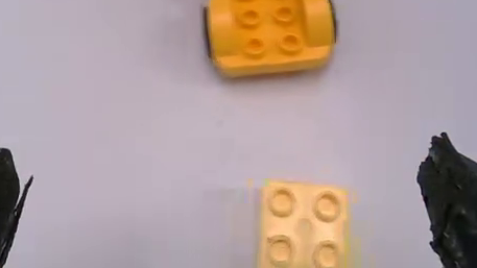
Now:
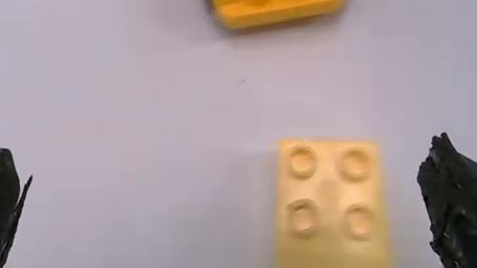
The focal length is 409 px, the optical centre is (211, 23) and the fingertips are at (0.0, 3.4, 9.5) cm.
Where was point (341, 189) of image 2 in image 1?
[314, 227]
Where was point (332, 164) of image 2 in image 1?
[308, 205]
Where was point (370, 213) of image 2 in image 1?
[337, 249]
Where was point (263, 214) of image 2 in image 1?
[244, 245]
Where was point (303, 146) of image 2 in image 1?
[284, 188]
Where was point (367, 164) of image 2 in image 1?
[338, 206]
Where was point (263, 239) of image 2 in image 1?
[243, 265]
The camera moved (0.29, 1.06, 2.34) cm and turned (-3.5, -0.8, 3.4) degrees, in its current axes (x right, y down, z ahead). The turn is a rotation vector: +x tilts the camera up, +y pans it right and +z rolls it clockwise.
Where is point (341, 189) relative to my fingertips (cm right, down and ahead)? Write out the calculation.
Same point in image 1: (314, 227)
Lens distortion: small
With the camera's turn undone = (314, 227) rotated by (3.5, 0.8, -3.4) degrees = (328, 191)
Parallax in x = 328 - 341 = -13 px
Pixels from centre = 328 - 211 = 117 px
Depth = (focal length * move right - pixels from centre * move ahead) / parallax = (409 * 0.29 - 117 * 2.34) / (-13) = (118.61 - 273.78) / (-13) = -155.17 / (-13) = 11.9 cm
Right of the camera = (x - centre x) * depth / focal length = (341 - 211) * 11.9 / 409 = 3.8 cm
Down from the camera = (y - centre y) * depth / focal length = (189 - 23) * 11.9 / 409 = 4.8 cm
From the fingertips = (right, down, depth) - fingertips = (3.8, 4.8, 11.9) - (0.0, 3.4, 9.5) = (3.8, 1.4, 2.4) cm
If I closed now, would that point be between the fingertips? no
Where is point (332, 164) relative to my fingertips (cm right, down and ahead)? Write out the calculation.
Same point in image 1: (308, 205)
Lens distortion: small
With the camera's turn undone = (308, 205) rotated by (3.5, 0.8, -3.4) degrees = (321, 170)
Parallax in x = 321 - 332 = -11 px
Pixels from centre = 321 - 211 = 110 px
Depth = (focal length * move right - pixels from centre * move ahead) / parallax = (409 * 0.29 - 110 * 2.34) / (-11) = (118.61 - 257.4) / (-11) = -138.79 / (-11) = 12.6 cm
Right of the camera = (x - centre x) * depth / focal length = (332 - 211) * 12.6 / 409 = 3.7 cm
Down from the camera = (y - centre y) * depth / focal length = (164 - 23) * 12.6 / 409 = 4.3 cm
From the fingertips = (right, down, depth) - fingertips = (3.7, 4.3, 12.6) - (0.0, 3.4, 9.5) = (3.7, 0.9, 3.1) cm
If I closed now, would that point be between the fingertips? no
